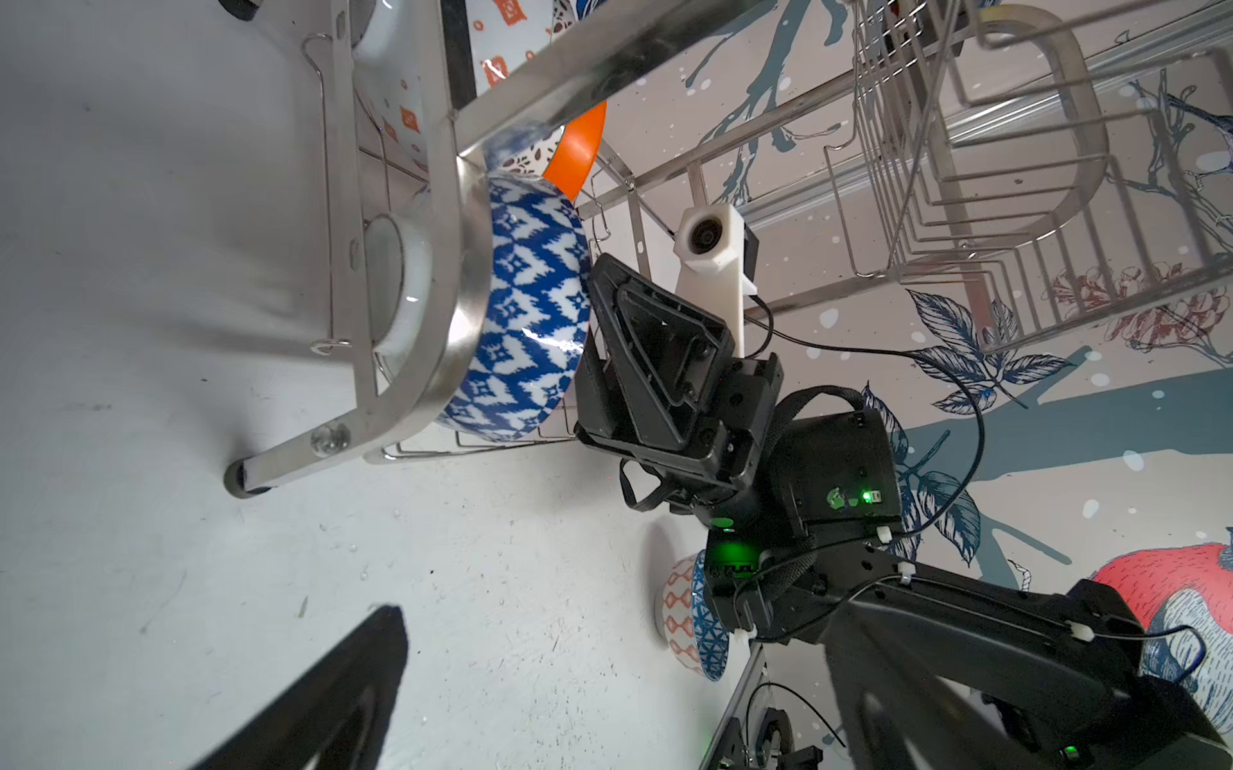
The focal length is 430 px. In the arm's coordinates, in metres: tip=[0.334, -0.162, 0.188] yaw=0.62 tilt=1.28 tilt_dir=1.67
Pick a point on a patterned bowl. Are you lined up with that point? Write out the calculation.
Patterned bowl: pixel (691, 629)
Going straight down, the gripper lands at: (229, 636)
Gap right in the image ≈ 0.355 m
Gap up in the image ≈ 0.006 m
Image right, in the arm's axes = (cos(yaw), sin(yaw)) = (cos(0.62), sin(0.62)) = (0.814, 0.581)
Image up, in the arm's axes = (-sin(yaw), cos(yaw)) = (-0.581, 0.814)
Move = gap right × image right + gap up × image up = 0.355 × (0.814, 0.581) + 0.006 × (-0.581, 0.814) = (0.285, 0.211) m
Goal = tip + move = (0.334, -0.162) + (0.285, 0.211) = (0.619, 0.049) m
Length of the move = √(0.285² + 0.211²) = 0.355 m
Lined up (within 0.02 m)? 0.355 ≥ 0.02, so no
